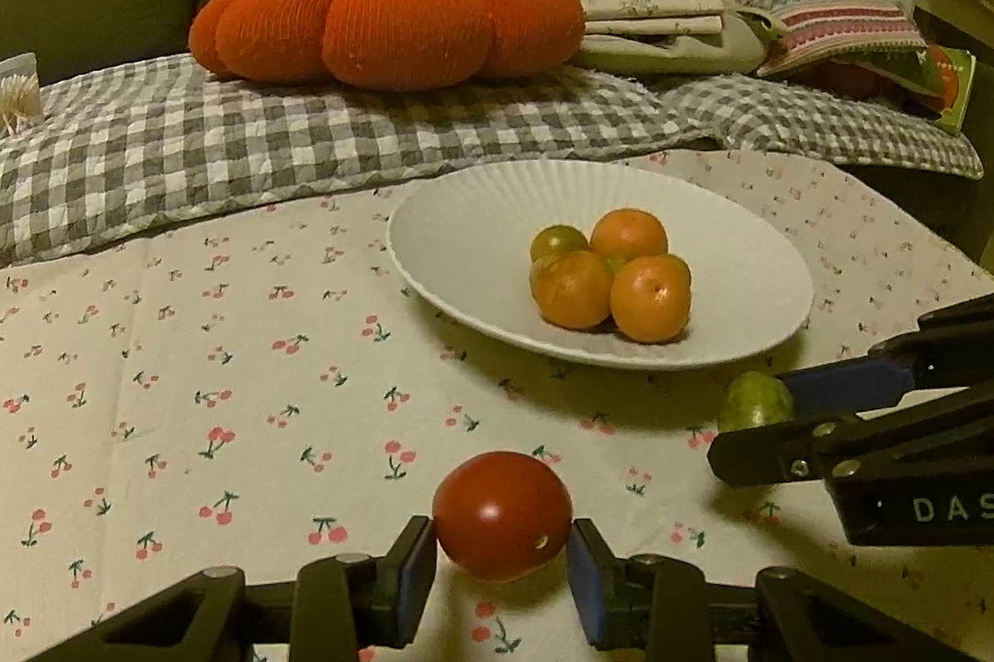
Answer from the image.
How far back from the lens is the cherry-print cloth at x=145, y=371? Report lengths in centimeters.
Approximately 25.5 cm
the depth at the orange pumpkin cushion at x=388, y=26? Report lengths in centimeters.
Approximately 36.7 cm
Determine the physical width of the red tomato at x=501, y=517. Report lengths in centimeters.
Approximately 3.4 cm
Which is closer to the camera if you compare the fruit at x=754, y=400 and the checked blanket at x=266, y=127?
The fruit
